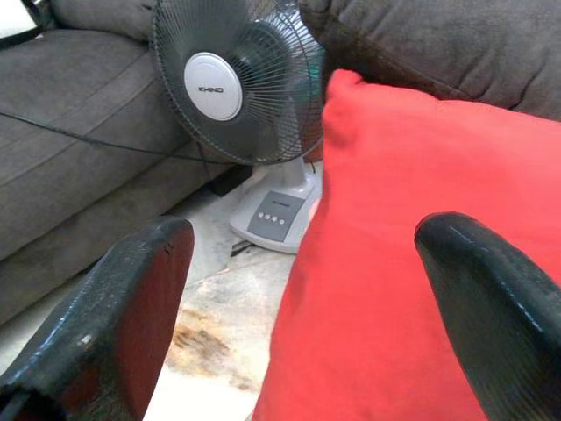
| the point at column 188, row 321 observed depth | 70.0 cm. |
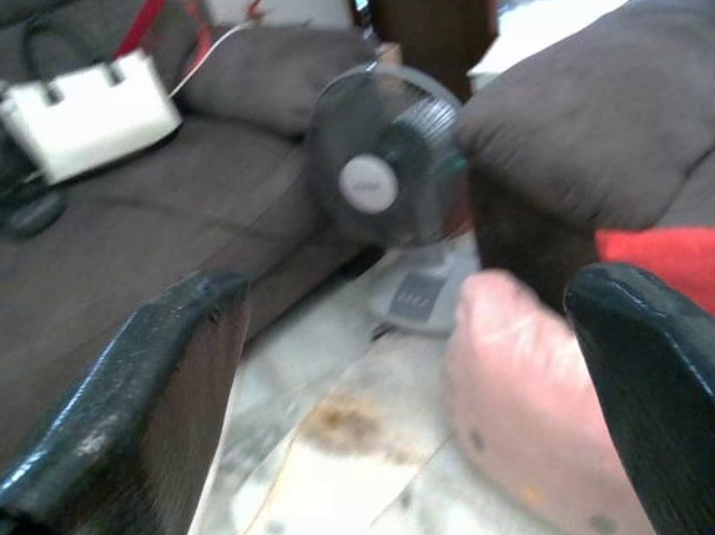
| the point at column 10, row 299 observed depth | 82.2 cm. |
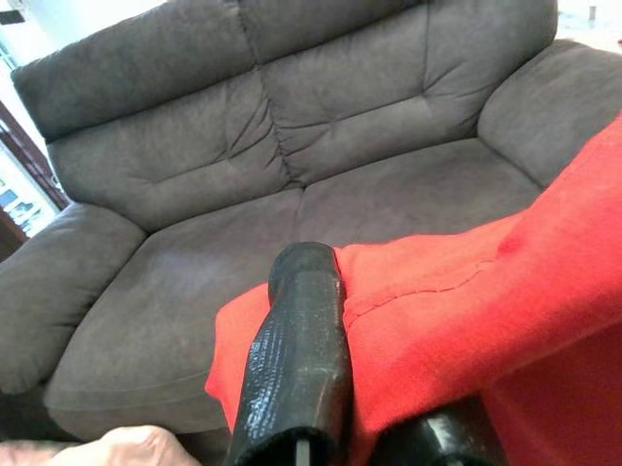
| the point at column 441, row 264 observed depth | 6.9 cm. |
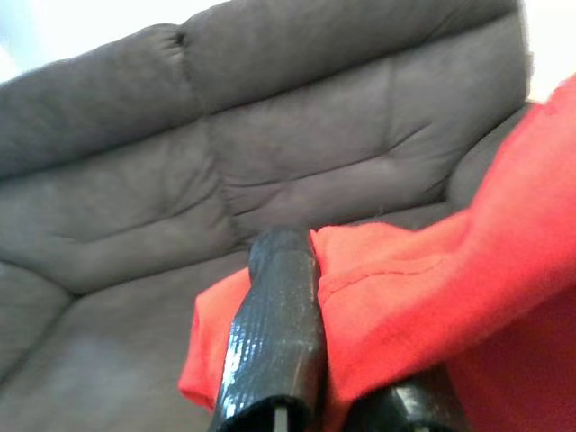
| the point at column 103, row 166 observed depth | 86.3 cm. |
